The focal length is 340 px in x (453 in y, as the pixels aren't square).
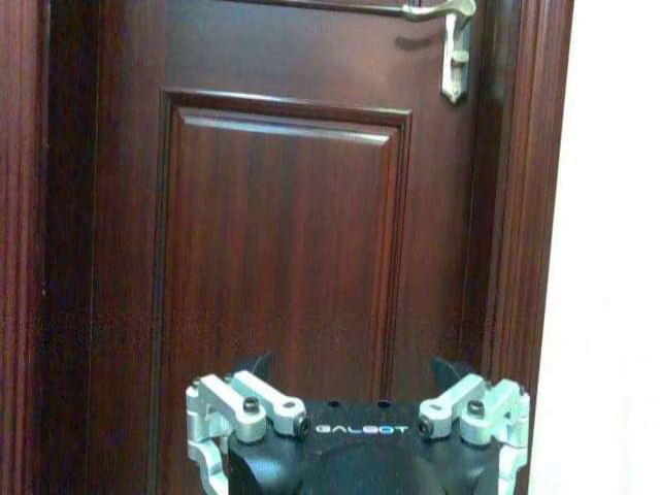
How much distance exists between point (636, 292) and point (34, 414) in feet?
3.037

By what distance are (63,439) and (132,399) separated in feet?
0.355

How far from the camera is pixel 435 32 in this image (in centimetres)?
58.0

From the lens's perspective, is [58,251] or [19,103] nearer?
[19,103]

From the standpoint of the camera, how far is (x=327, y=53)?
23.16 inches

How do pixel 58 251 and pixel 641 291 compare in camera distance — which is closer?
pixel 641 291

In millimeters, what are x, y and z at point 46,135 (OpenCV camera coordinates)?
(-443, -132, 504)

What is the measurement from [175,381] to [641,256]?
2.565ft

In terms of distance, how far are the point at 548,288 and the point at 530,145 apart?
0.526ft

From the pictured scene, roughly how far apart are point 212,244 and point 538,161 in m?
0.537

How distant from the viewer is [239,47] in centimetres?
59.2

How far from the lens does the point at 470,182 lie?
57.8 cm

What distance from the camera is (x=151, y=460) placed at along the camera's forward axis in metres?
0.626

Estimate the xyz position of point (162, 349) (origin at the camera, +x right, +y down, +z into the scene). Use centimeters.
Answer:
(-32.4, 13.8, 61.6)

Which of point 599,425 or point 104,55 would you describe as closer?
point 599,425

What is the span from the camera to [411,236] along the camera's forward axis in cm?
59.4

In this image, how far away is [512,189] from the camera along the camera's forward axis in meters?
0.478

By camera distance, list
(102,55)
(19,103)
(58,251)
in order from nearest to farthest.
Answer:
(19,103)
(58,251)
(102,55)

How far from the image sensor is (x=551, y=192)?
465 mm

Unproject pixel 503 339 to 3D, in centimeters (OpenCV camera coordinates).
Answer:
(24.4, 9.7, 48.2)

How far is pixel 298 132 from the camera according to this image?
59.5cm

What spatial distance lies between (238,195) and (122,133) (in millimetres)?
229

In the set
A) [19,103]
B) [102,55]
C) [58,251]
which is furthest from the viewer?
[102,55]
